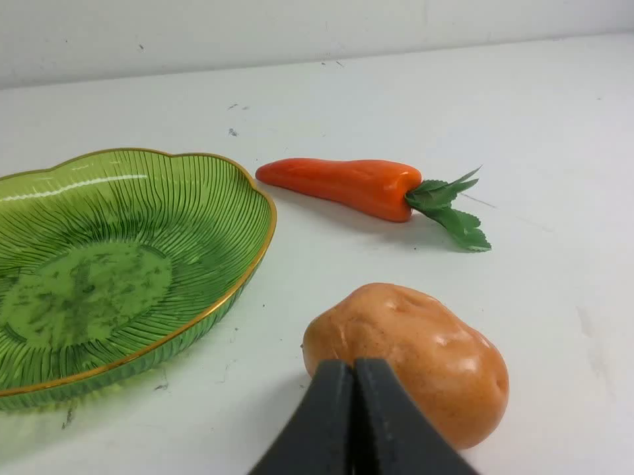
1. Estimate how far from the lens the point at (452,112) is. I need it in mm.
Approximately 572 mm.
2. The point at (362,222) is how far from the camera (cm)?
Close to 42.7 cm.
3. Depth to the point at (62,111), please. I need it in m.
0.653 m.
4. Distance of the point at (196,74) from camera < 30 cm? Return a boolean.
false
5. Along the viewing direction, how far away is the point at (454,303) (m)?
About 0.348 m from the camera.
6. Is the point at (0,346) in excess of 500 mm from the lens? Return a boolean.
false
